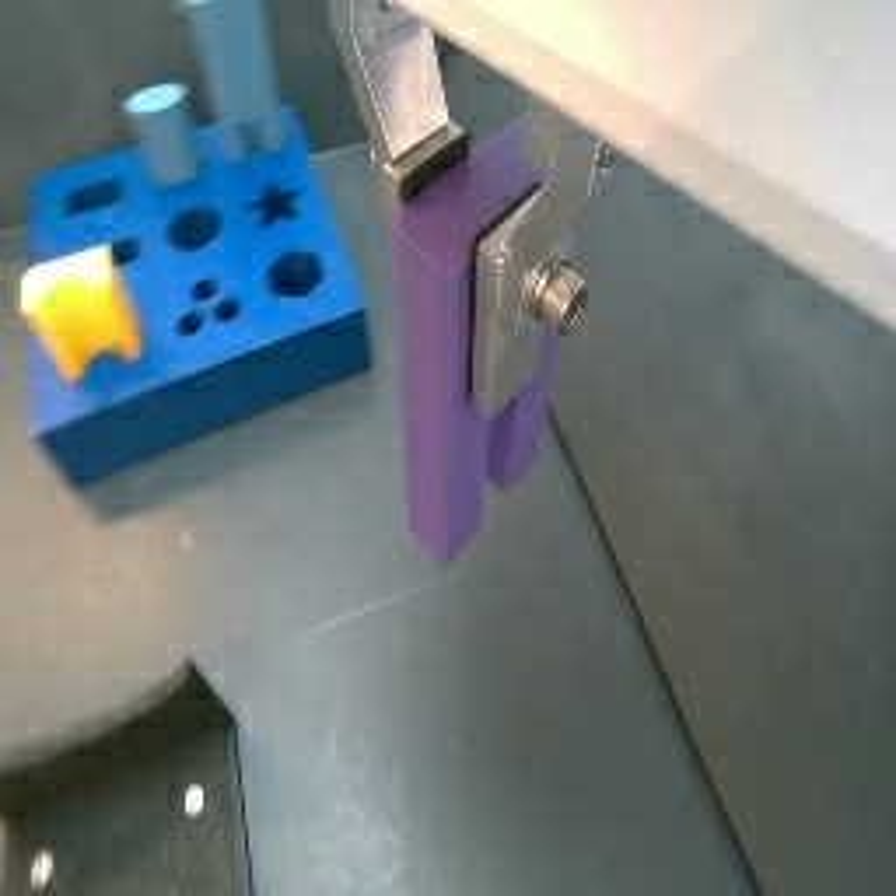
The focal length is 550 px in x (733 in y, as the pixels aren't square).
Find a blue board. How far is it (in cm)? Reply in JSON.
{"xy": [239, 281], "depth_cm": 41.2}
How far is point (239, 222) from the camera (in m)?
0.44
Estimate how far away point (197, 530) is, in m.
0.38
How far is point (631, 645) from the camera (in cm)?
34.3
